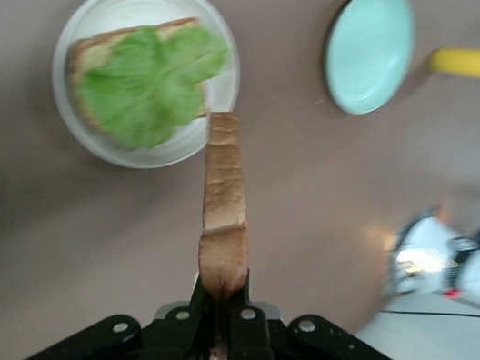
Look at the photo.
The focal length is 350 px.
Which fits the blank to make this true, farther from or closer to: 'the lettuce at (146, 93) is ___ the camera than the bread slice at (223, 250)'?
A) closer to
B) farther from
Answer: B
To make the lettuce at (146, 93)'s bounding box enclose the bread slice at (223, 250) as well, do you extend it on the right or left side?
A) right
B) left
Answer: A
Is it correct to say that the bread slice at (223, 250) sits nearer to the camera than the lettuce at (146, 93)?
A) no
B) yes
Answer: B
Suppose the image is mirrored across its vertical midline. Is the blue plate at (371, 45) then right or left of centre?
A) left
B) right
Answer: A
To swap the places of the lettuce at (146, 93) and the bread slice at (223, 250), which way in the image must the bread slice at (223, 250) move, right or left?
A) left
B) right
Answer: A
